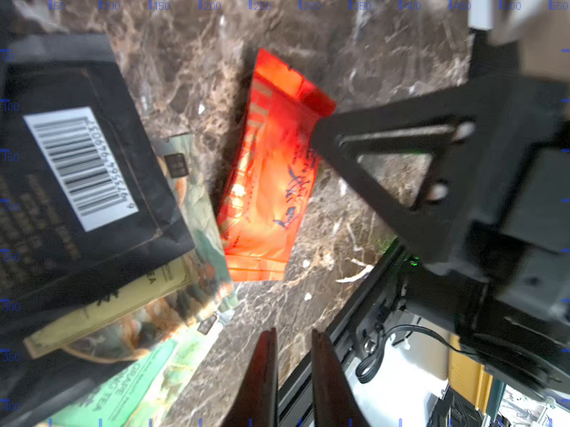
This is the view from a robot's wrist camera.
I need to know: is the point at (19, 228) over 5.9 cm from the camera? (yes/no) yes
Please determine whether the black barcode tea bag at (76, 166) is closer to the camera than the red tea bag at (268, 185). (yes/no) yes
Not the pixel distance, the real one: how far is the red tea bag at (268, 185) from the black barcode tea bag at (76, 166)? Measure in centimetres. Best guess: 7.3 cm.
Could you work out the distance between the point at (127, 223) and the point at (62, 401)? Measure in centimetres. The distance is about 5.9 cm.
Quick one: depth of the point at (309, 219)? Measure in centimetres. About 16.5 cm from the camera.
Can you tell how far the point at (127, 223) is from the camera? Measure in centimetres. It's 9.5 cm away.
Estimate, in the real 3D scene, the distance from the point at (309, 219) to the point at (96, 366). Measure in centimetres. roughly 12.1 cm
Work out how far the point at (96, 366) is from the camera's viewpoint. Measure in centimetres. Estimated at 9.3 cm.
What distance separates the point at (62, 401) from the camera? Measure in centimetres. The point at (62, 401) sits about 8.8 cm away.
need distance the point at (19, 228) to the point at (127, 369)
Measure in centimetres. Approximately 6.2 cm.
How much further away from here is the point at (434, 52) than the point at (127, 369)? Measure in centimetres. Close to 12.7 cm.
